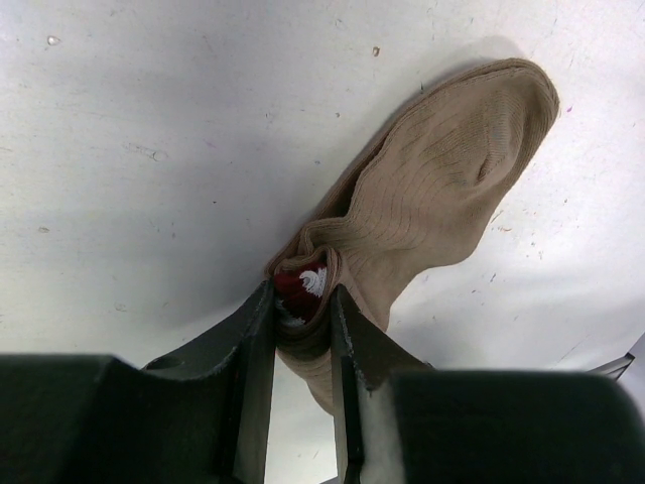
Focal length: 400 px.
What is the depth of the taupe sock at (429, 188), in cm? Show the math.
True span ≈ 14.7 cm
Edges: (280, 355), (538, 67)
Span in pixels = √((538 - 280)² + (355 - 67)²) = 387 px
Distance = focal length · true span / span in pixels = 400 · 14.7 / 387 = 15.2 cm
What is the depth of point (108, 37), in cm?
9.2
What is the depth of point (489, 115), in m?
0.154
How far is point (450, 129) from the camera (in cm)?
15.2
